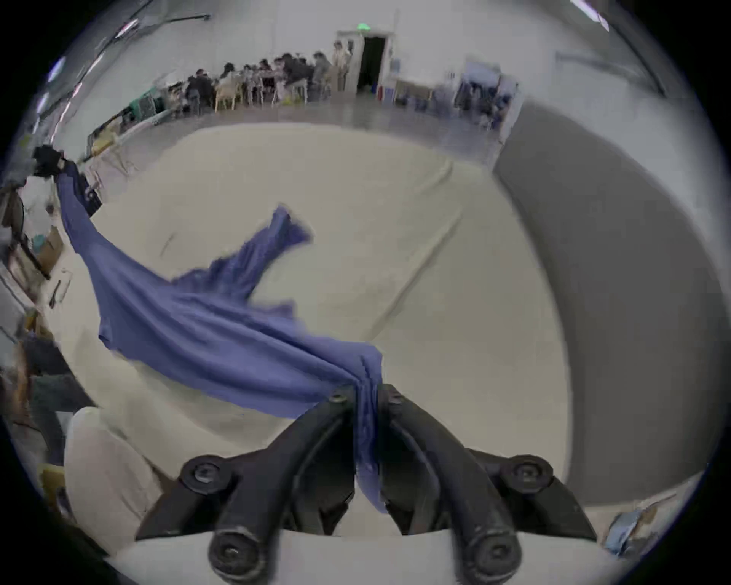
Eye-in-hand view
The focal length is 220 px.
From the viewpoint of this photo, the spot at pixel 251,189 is 55 cm away.
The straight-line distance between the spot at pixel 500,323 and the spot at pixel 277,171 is 79 cm.
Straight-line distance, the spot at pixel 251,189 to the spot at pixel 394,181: 46 cm.
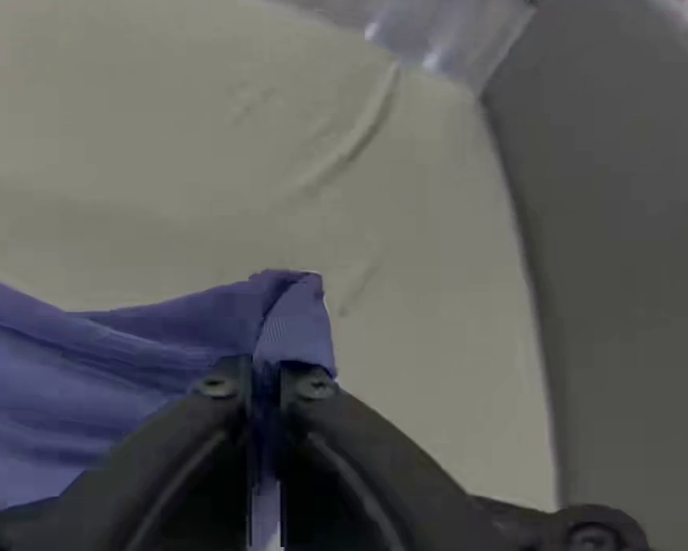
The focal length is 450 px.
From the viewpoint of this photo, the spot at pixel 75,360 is 39 cm away.
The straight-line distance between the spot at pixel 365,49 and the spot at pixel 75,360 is 94 cm.
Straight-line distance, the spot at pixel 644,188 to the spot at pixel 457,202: 34 cm.
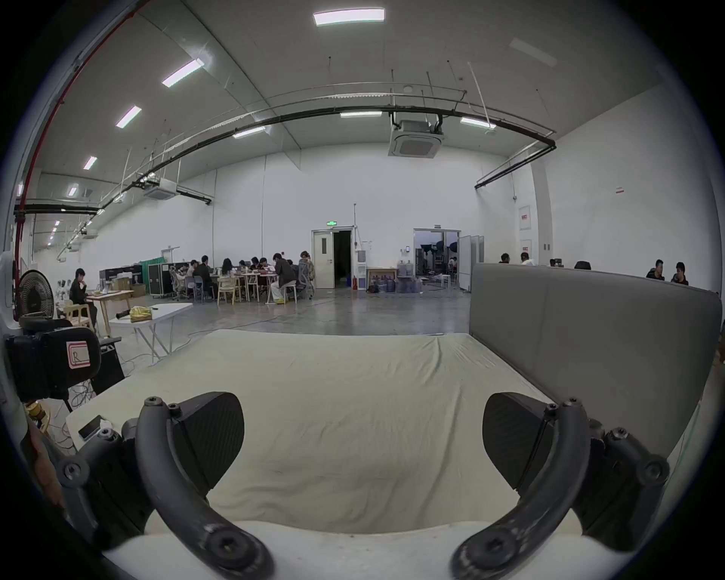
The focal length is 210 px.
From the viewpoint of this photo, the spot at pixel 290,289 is 523 cm away.
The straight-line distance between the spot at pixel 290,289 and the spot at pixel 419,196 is 518 cm.
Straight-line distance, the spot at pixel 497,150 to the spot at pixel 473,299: 823 cm.
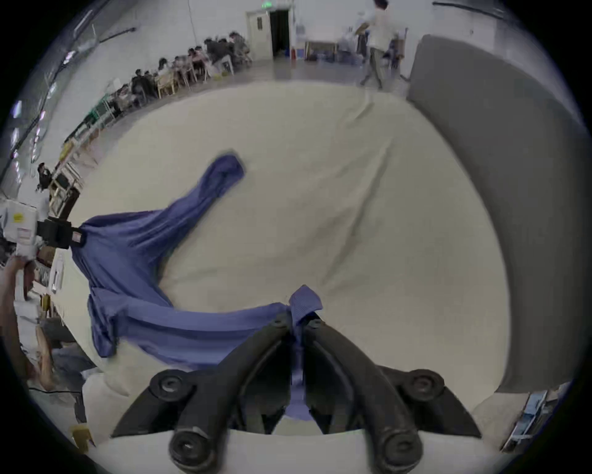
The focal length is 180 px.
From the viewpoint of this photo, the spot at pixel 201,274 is 28 cm away.
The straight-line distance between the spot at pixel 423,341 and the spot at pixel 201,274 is 42 cm.
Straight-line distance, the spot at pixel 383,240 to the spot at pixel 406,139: 44 cm.
